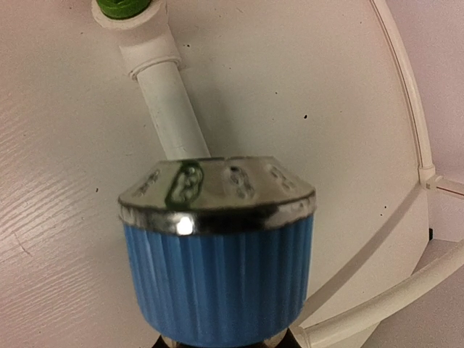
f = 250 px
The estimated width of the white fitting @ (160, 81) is 2.5 cm.
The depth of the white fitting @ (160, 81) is 14.1 cm.
